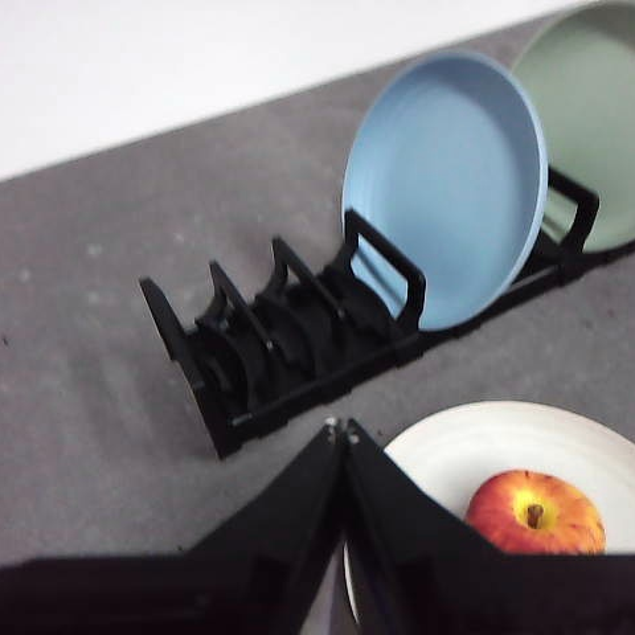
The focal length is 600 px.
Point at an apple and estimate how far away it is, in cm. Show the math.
Position in the image: (524, 509)
Edge pixels: (467, 511), (597, 511)
Span in the image = 597 - 467 = 130 px
Physical span: about 6.4 cm
Depth = focal length * physical span / span in the image = 600 * 6.4 / 130 = 29.5 cm
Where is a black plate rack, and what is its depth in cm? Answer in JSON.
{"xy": [274, 356], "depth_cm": 39.4}
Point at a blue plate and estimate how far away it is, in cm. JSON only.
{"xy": [445, 175], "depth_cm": 45.9}
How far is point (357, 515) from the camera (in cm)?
9.8
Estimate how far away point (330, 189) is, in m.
0.635
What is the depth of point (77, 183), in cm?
67.5
